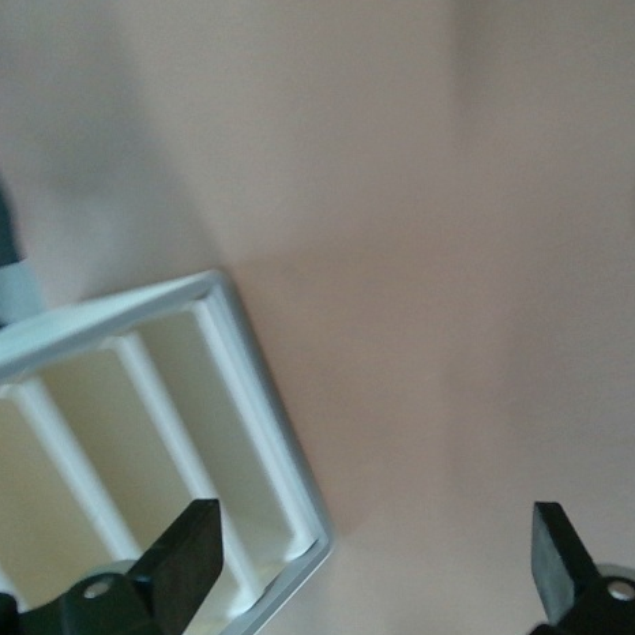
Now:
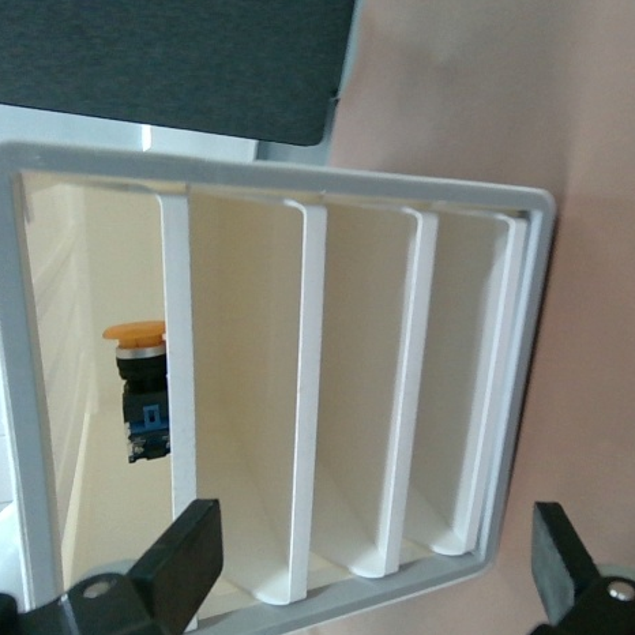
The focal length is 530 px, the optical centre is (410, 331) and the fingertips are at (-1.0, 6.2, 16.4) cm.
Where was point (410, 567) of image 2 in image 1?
[274, 583]
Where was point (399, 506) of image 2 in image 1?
[235, 546]
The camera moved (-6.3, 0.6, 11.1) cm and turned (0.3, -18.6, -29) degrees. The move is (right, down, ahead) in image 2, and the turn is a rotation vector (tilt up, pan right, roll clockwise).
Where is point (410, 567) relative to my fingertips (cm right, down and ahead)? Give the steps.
Match in image 1: (274, 583)
Lens distortion: small
Without the rotation = (274, 583) rotated by (-0.3, 18.6, 29) degrees = (343, 520)
Shift in x = 343 - 410 = -67 px
Pixels from centre = 343 - 410 = -67 px
Depth = (focal length * move right - pixels from centre * move ahead) / shift = (530 * (-6.3) - (-67) * 11.1) / (-67) = (-3339 - (-743.7)) / (-67) = -2595.3 / (-67) = 38.7 cm
Right of the camera = (x - centre x) * depth / focal length = (410 - 410) * 38.7 / 530 = 0.0 cm
Down from the camera = (y - centre y) * depth / focal length = (567 - 331) * 38.7 / 530 = 17.2 cm
From the fingertips = (right, down, depth) - fingertips = (0.0, 17.2, 38.7) - (-1.0, 6.2, 16.4) = (1.0, 11.0, 22.3) cm
Between the fingers? no
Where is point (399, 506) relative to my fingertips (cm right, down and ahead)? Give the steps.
Match in image 1: (235, 546)
Lens distortion: small
Without the rotation = (235, 546) rotated by (-0.3, 18.6, 29) degrees = (331, 470)
Shift in x = 331 - 399 = -68 px
Pixels from centre = 331 - 410 = -79 px
Depth = (focal length * move right - pixels from centre * move ahead) / shift = (530 * (-6.3) - (-79) * 11.1) / (-68) = (-3339 - (-876.9)) / (-68) = -2462.1 / (-68) = 36.2 cm
Right of the camera = (x - centre x) * depth / focal length = (399 - 410) * 36.2 / 530 = -0.8 cm
Down from the camera = (y - centre y) * depth / focal length = (506 - 331) * 36.2 / 530 = 12.0 cm
From the fingertips = (right, down, depth) - fingertips = (-0.8, 12.0, 36.2) - (-1.0, 6.2, 16.4) = (0.2, 5.8, 19.8) cm
Between the fingers? no
